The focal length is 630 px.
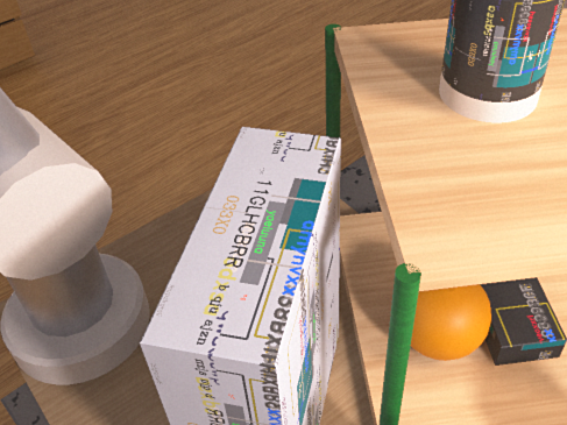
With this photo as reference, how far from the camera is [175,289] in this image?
30.8 centimetres

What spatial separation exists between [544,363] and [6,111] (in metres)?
0.422

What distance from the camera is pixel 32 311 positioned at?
0.492 meters

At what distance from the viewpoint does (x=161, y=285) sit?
58.4 centimetres

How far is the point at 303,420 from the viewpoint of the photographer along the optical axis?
0.387 meters

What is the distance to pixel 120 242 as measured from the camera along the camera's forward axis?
2.047 feet

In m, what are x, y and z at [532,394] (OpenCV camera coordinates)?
(0.187, 0.136, 0.471)

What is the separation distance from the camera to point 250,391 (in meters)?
0.297

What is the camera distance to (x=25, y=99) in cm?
196.4

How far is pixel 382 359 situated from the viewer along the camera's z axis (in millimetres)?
499

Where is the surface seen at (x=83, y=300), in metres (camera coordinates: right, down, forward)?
(-0.152, 0.067, 0.493)

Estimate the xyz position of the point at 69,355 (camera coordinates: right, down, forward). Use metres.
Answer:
(-0.163, 0.109, 0.497)

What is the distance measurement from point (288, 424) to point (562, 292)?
12.37 inches

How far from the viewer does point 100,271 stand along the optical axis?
505 millimetres
